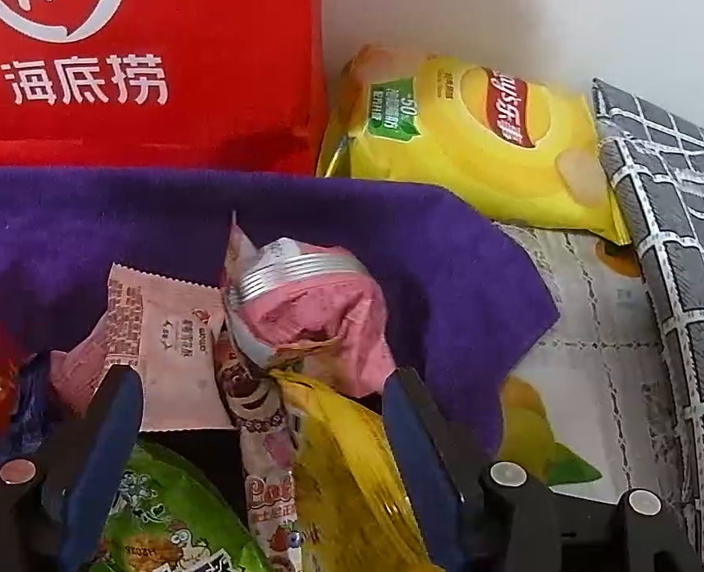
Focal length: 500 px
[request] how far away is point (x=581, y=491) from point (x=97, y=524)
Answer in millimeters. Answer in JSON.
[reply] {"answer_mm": 197}
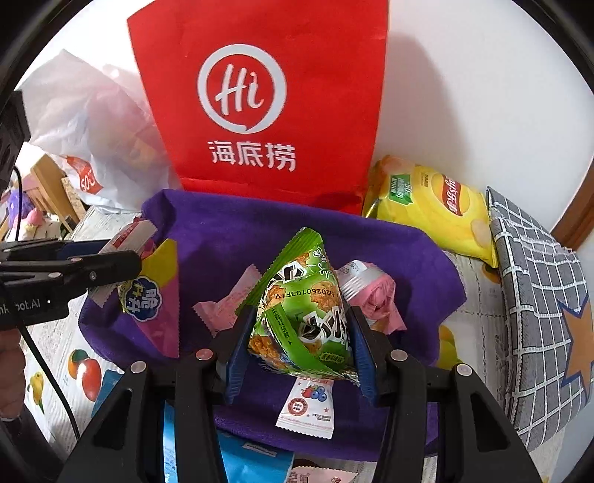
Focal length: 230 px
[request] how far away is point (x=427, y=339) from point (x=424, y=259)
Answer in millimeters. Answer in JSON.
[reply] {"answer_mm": 78}
